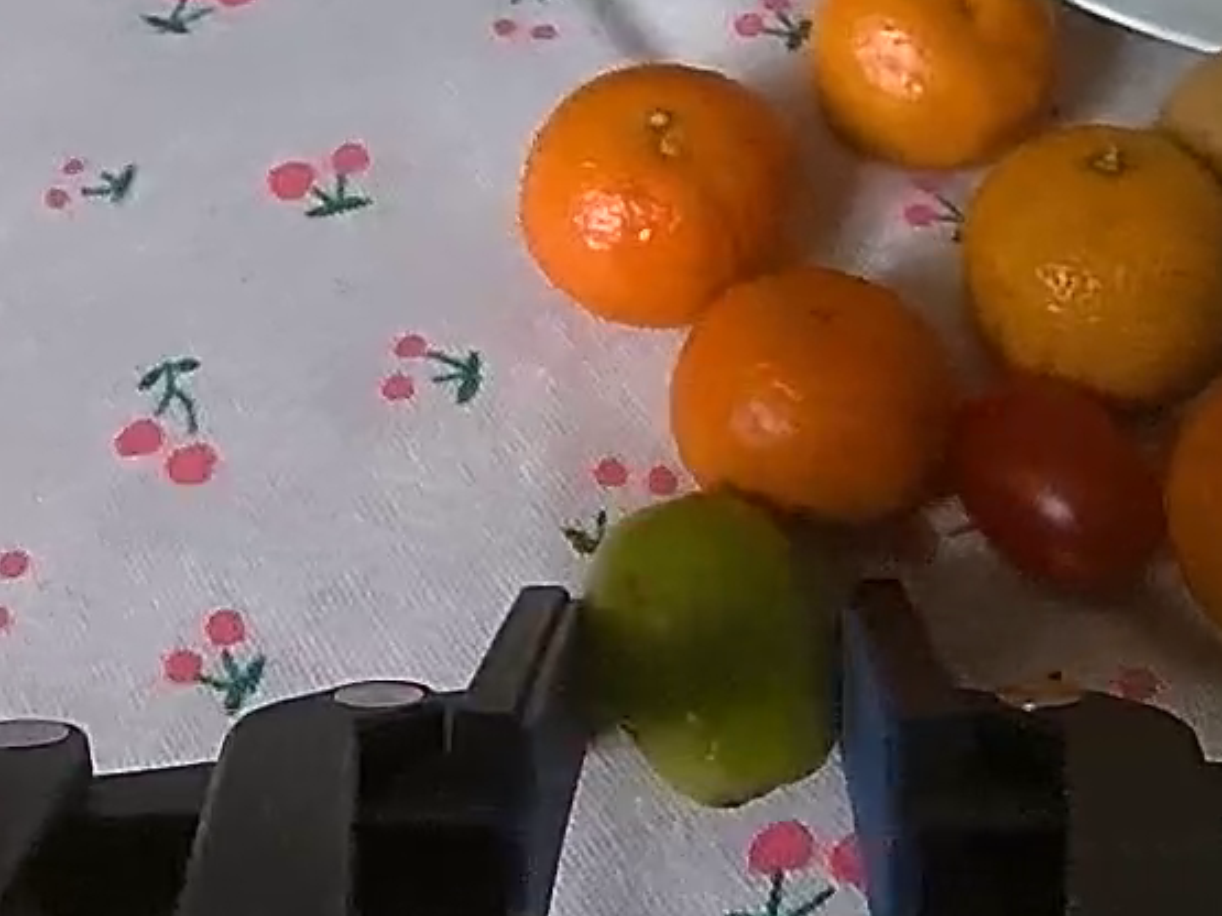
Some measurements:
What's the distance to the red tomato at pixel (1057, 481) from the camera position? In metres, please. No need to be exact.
About 0.17 m.

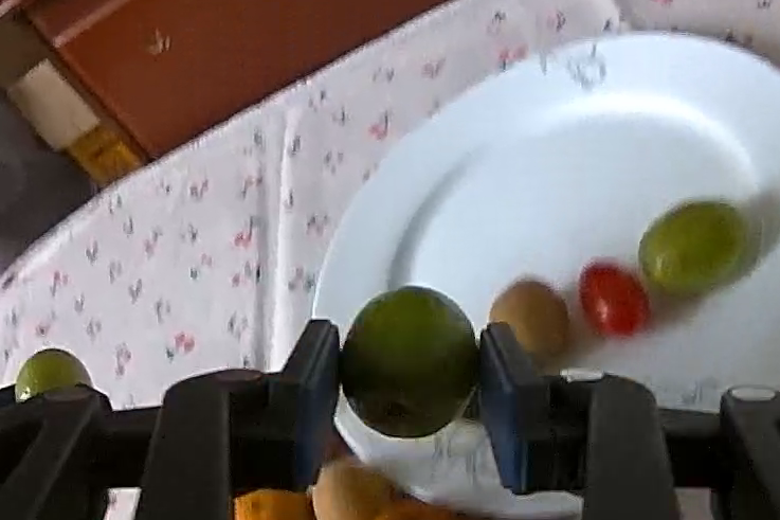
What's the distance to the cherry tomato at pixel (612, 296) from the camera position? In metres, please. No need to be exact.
About 0.24 m.

